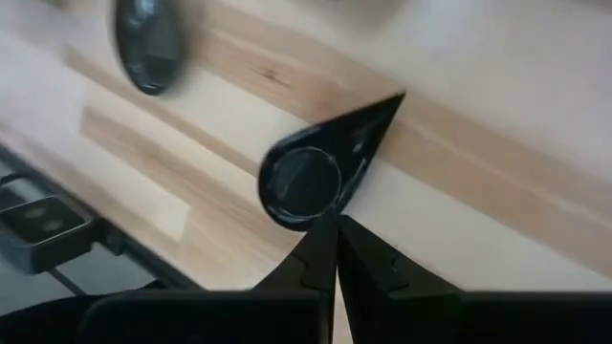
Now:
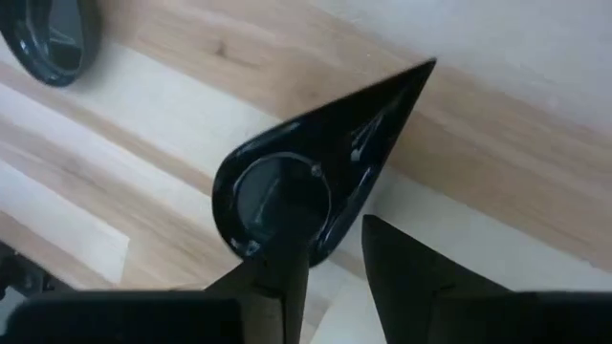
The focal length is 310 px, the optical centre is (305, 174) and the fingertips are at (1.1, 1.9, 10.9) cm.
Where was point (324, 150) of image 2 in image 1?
[336, 146]
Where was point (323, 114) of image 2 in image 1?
[337, 122]
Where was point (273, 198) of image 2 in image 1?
[302, 177]
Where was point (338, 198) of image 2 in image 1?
[345, 177]
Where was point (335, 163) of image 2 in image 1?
[343, 155]
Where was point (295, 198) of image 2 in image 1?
[317, 177]
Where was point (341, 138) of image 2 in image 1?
[348, 137]
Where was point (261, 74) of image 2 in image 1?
[296, 91]
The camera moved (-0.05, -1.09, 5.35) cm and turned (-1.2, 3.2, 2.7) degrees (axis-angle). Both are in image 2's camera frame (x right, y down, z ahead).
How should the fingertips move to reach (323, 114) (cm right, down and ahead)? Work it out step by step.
Same point in image 1: (337, 122)
Lens distortion: small
With the camera's turn undone = (337, 122) rotated by (1.2, -3.2, -2.7) degrees = (317, 114)
Parallax in x = 317 - 323 = -6 px, too small to triangulate
Estimated depth ~ 9.5 cm
Right of the camera = (x - centre x) * depth / focal length = (323 - 305) * 9.5 / 310 = 0.6 cm
Down from the camera = (y - centre y) * depth / focal length = (114 - 174) * 9.5 / 310 = -1.8 cm
From the fingertips = (right, down, depth) - fingertips = (0.6, -1.8, 9.5) - (1.1, 1.9, 10.9) = (-0.5, -3.7, -1.4) cm
Is that point where the fingertips would close? no
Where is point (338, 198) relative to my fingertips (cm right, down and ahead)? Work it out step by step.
Same point in image 1: (345, 177)
Lens distortion: small
With the camera's turn undone = (345, 177) rotated by (1.2, -3.2, -2.7) degrees = (327, 169)
Parallax in y = 169 - 198 = -29 px
Pixels from centre = 169 - 174 = -5 px
Depth = (focal length * move down - pixels from centre * move ahead) / parallax = (310 * (-1.09) - (-5) * 5.35) / (-29) = (-337.9 - (-26.75)) / (-29) = -311.15 / (-29) = 10.7 cm
Right of the camera = (x - centre x) * depth / focal length = (338 - 305) * 10.7 / 310 = 1.1 cm
Down from the camera = (y - centre y) * depth / focal length = (198 - 174) * 10.7 / 310 = 0.8 cm
From the fingertips = (right, down, depth) - fingertips = (1.1, 0.8, 10.7) - (1.1, 1.9, 10.9) = (0.0, -1.1, -0.2) cm
Is that point where the fingertips would close? maybe
